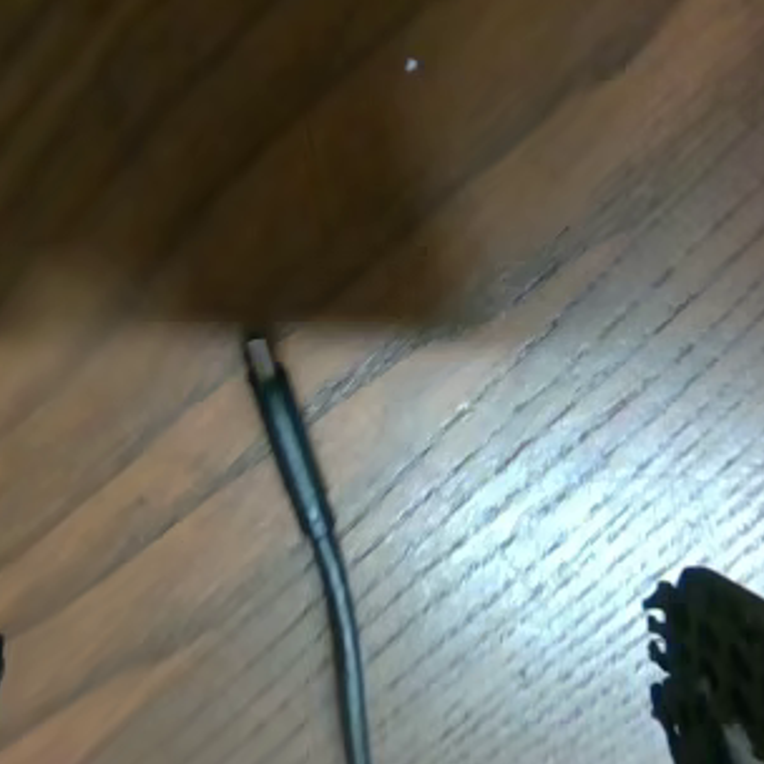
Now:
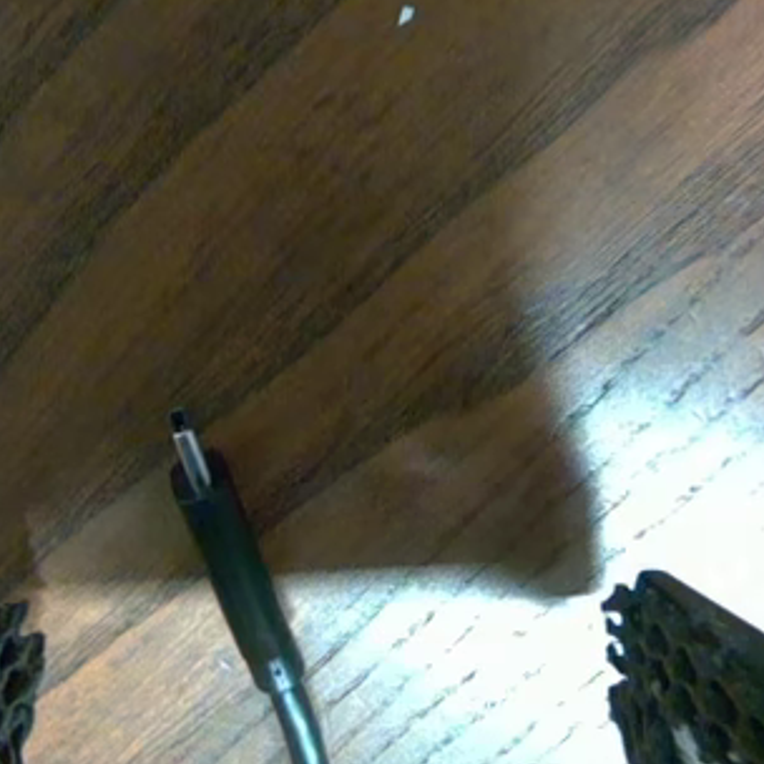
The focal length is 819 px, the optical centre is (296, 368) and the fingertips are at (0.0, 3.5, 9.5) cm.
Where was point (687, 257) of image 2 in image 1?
[610, 231]
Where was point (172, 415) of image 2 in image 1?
[249, 331]
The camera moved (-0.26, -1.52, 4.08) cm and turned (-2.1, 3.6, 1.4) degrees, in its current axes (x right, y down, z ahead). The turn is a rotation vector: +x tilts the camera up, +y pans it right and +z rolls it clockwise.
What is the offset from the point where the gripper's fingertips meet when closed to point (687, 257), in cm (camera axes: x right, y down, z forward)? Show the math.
In image 1: (610, 231)
Lens distortion: small
Without the rotation = (610, 231) rotated by (2.1, -3.6, -1.4) degrees = (551, 196)
Disparity in x = 551 - 687 = -136 px
Pixels from centre = 551 - 296 = 255 px
Depth = (focal length · move right - pixels from centre · move ahead) / disparity = (819 · (-0.26) - 255 · 4.08) / (-136) = (-212.94 - 1040.4) / (-136) = -1253.34 / (-136) = 9.2 cm
Right of the camera = (x - centre x) · depth / focal length = (687 - 296) · 9.2 / 819 = 4.4 cm
Down from the camera = (y - centre y) · depth / focal length = (257 - 368) · 9.2 / 819 = -1.2 cm
From the fingertips = (right, down, depth) - fingertips = (4.4, -1.2, 9.2) - (0.0, 3.5, 9.5) = (4.4, -4.7, -0.3) cm
Between the fingers? no
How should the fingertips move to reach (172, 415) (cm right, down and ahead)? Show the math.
In image 1: (249, 331)
Lens distortion: small
Without the rotation = (249, 331) rotated by (2.1, -3.6, -1.4) degrees = (196, 302)
Disparity in y = 302 - 415 = -113 px
Pixels from centre = 302 - 368 = -66 px
Depth = (focal length · move down - pixels from centre · move ahead) / disparity = (819 · (-1.52) - (-66) · 4.08) / (-113) = (-1244.88 - (-269.28)) / (-113) = -975.6 / (-113) = 8.6 cm
Right of the camera = (x - centre x) · depth / focal length = (172 - 296) · 8.6 / 819 = -1.3 cm
Down from the camera = (y - centre y) · depth / focal length = (415 - 368) · 8.6 / 819 = 0.5 cm
From the fingertips = (right, down, depth) - fingertips = (-1.3, 0.5, 8.6) - (0.0, 3.5, 9.5) = (-1.3, -3.0, -0.9) cm
Between the fingers? no
